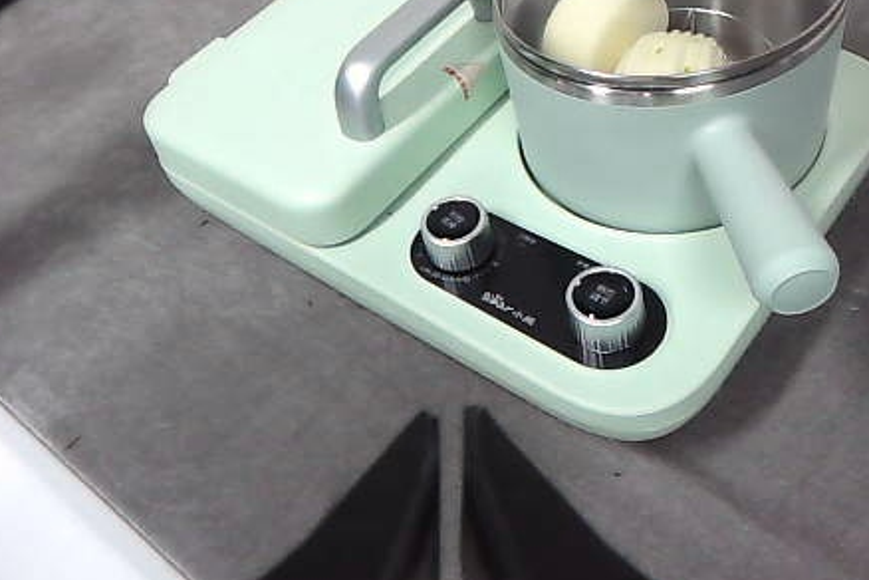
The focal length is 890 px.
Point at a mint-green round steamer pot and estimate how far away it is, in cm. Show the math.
Location: (701, 149)
Edges: (508, 83), (829, 96)
Span in the image = √((829 − 508)² + (96 − 83)²) = 321 px
True span ≈ 14.1 cm
Distance = focal length × true span ÷ span in the image = 890 × 14.1 ÷ 321 = 39.1 cm
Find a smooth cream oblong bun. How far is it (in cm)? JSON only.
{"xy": [596, 20], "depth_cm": 42.4}
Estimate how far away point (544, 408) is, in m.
0.397
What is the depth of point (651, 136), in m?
0.375
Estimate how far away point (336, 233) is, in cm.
44.9
